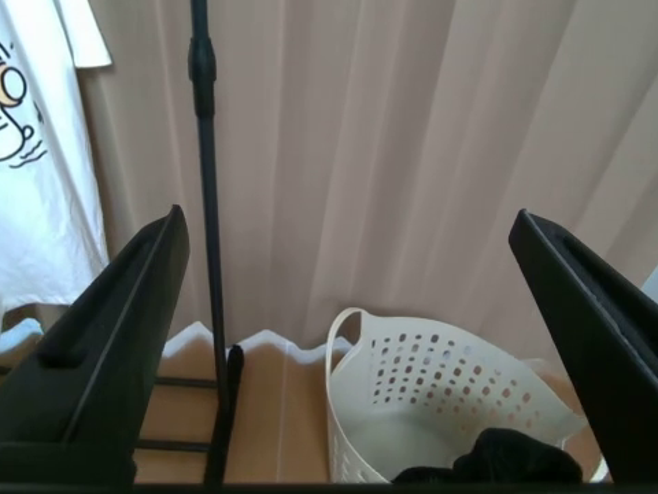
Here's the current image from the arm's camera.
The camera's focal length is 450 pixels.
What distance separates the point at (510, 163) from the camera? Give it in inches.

35.7 inches

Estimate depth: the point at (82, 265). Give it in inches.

33.2 inches

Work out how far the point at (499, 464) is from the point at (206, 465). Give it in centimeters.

62.1 centimeters

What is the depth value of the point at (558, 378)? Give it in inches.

51.7 inches

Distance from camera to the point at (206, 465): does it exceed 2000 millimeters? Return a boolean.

false

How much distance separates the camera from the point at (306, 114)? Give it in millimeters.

847 millimeters

